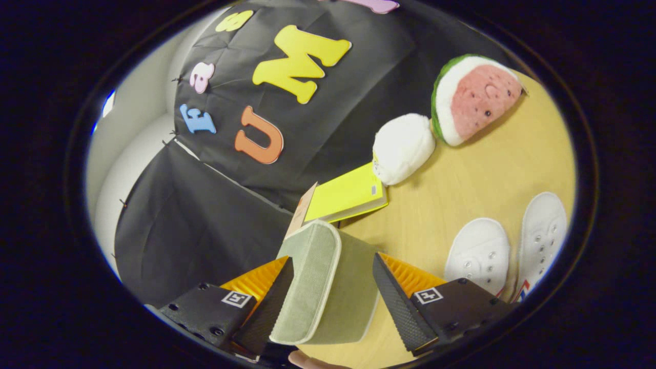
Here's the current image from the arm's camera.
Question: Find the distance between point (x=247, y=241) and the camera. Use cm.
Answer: It's 85.0 centimetres away.

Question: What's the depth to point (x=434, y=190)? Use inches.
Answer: Roughly 11.3 inches.

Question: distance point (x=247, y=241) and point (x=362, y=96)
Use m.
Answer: 1.023 metres or so.

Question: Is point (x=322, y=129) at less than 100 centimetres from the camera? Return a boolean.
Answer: true

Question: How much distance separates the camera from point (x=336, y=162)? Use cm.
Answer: 74.4 centimetres or so.

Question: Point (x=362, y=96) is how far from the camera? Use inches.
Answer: 19.1 inches, roughly.

